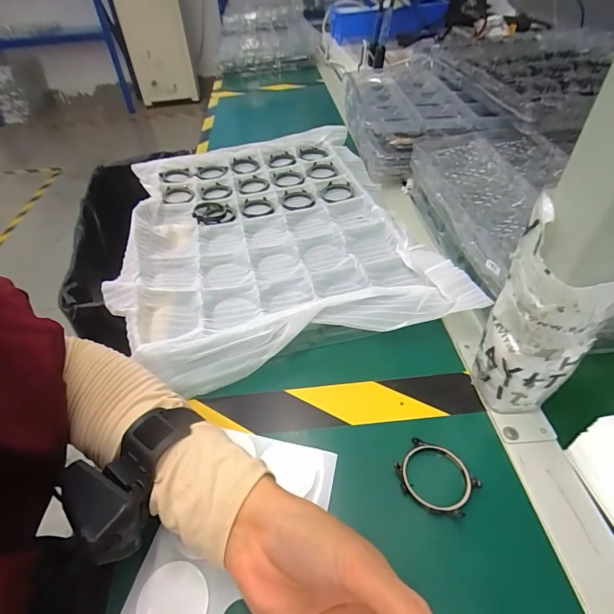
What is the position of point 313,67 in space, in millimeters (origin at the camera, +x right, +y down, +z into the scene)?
(16, -642, 1018)

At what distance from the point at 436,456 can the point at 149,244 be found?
1.221 ft

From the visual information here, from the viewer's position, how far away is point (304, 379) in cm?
34.3

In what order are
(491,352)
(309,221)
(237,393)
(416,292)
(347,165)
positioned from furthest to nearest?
(347,165)
(309,221)
(416,292)
(237,393)
(491,352)

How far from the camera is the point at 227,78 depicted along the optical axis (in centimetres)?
104.4

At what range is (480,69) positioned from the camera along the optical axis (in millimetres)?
607

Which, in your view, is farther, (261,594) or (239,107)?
(239,107)

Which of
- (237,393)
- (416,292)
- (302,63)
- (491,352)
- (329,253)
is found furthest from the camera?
(302,63)

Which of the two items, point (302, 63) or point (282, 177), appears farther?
point (302, 63)

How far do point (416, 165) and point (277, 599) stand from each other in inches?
19.00

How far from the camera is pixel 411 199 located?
0.562 metres

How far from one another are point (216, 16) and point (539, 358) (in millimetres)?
2318

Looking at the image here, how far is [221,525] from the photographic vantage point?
0.208 meters

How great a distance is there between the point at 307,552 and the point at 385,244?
13.61 inches

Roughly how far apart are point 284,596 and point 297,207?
1.453 feet

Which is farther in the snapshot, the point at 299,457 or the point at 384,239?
the point at 384,239

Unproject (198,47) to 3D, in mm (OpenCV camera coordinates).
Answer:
(-676, -1603, 2293)

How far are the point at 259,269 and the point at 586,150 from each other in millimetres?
311

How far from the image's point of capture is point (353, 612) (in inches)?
8.23

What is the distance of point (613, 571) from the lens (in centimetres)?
24.3

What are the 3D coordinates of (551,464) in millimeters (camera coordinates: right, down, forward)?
(175, 113, 286)

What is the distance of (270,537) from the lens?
198mm

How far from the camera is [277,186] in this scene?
57.4 centimetres
